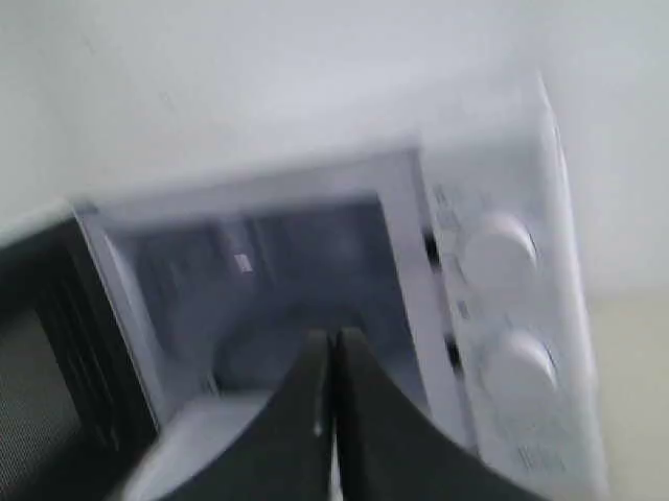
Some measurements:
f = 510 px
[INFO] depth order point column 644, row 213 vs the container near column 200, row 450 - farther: Point column 644, row 213
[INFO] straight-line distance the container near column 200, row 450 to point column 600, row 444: 34.3 cm
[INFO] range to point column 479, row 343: 35.8 cm
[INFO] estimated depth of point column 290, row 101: 69.9 cm
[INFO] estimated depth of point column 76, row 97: 81.4 cm
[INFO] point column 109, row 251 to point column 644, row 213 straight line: 58.5 cm
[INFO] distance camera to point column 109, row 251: 44.6 cm
